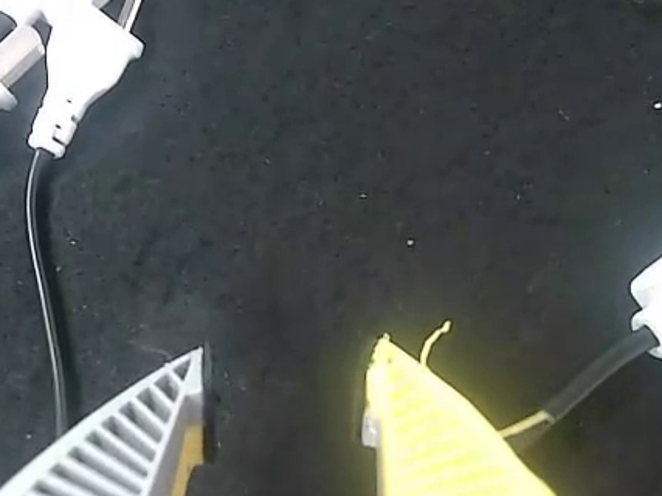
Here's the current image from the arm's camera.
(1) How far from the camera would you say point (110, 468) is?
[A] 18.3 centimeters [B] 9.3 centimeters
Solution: [B] 9.3 centimeters
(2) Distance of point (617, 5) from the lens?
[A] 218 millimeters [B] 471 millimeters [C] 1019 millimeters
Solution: [A] 218 millimeters
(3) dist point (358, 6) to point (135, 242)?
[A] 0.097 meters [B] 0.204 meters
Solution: [A] 0.097 meters
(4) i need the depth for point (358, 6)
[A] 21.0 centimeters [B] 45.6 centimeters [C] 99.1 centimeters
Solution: [A] 21.0 centimeters
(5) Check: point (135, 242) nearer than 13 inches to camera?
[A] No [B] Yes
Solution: [B] Yes
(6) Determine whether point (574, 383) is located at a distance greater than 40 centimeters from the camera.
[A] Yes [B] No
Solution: [B] No
